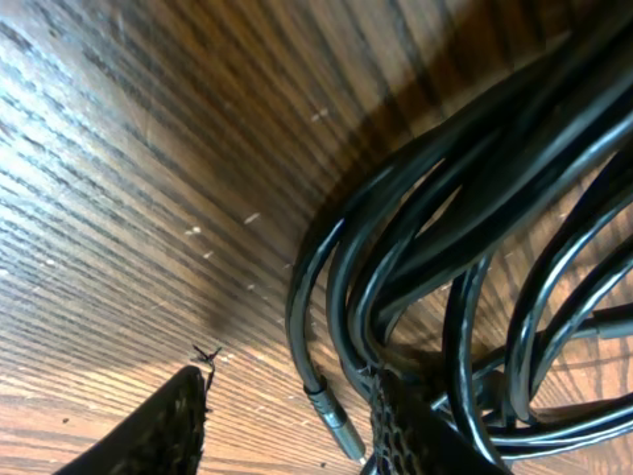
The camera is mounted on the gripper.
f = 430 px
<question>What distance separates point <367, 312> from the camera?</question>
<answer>approx. 8.8 centimeters</answer>
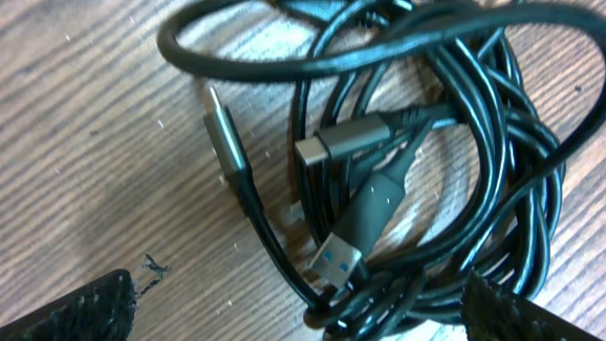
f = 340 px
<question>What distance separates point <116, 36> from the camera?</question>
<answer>approx. 12.2 centimeters</answer>
